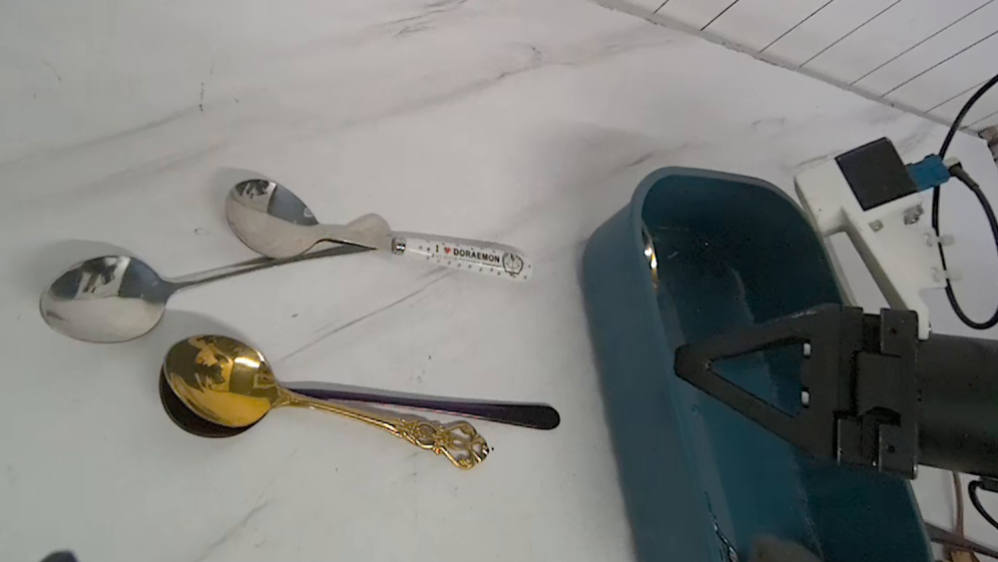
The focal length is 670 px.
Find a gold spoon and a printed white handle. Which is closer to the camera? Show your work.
Gold spoon: pixel (223, 379), depth ≈ 27.9 cm
Printed white handle: pixel (448, 251), depth ≈ 37.0 cm
Comparison: 27.9 < 37.0
Answer: gold spoon
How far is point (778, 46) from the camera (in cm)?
62.4
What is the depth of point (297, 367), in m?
0.316
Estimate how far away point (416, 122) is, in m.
0.408
